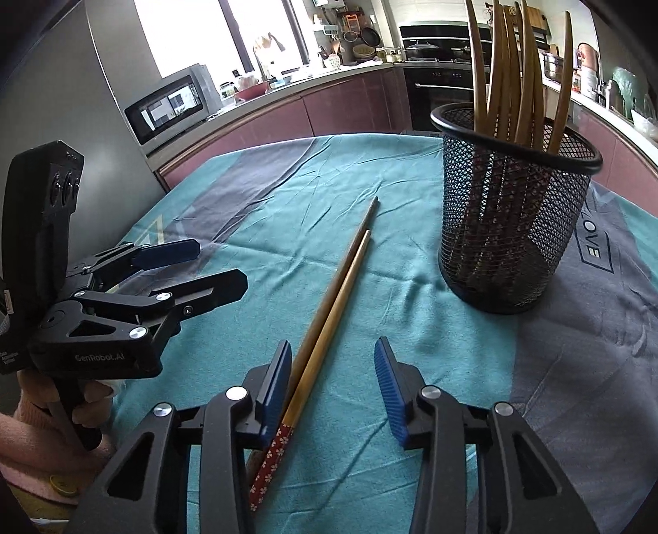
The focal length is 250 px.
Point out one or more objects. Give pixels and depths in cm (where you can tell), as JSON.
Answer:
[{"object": "mesh holder", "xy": [510, 204]}, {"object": "worktop", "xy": [395, 196], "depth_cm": 21.2}]

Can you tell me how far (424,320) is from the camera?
0.132 meters

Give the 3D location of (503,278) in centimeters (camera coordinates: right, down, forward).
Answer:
(8.7, -0.3, 10.6)

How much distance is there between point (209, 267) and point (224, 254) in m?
0.018

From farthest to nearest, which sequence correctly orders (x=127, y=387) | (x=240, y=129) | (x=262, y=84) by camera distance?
(x=262, y=84)
(x=240, y=129)
(x=127, y=387)

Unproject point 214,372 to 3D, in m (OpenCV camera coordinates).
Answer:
(-0.075, 0.056, 0.142)

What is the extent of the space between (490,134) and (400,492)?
183 millimetres

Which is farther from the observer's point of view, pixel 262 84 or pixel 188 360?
pixel 262 84

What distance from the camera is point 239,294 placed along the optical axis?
0.133m

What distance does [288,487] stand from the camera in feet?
0.297

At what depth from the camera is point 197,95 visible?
626 millimetres

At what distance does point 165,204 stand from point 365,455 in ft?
1.588

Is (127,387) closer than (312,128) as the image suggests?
Yes

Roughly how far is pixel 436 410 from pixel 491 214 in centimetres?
8.0

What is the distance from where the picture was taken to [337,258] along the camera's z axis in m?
0.180

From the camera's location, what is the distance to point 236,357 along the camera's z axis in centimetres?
14.6

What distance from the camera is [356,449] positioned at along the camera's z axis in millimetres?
98

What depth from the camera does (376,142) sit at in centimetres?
28.4
